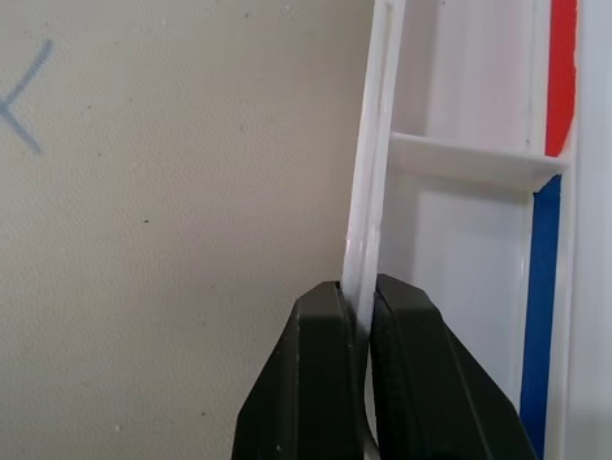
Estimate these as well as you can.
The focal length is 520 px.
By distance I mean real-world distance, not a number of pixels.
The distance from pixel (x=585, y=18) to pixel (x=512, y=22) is 16mm.
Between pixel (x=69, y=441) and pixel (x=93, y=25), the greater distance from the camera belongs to pixel (x=93, y=25).
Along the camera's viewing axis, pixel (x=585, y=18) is 121mm out.
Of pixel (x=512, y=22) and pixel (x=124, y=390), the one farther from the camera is pixel (x=512, y=22).
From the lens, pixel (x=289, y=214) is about 115mm away.
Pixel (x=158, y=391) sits 102mm from the camera.
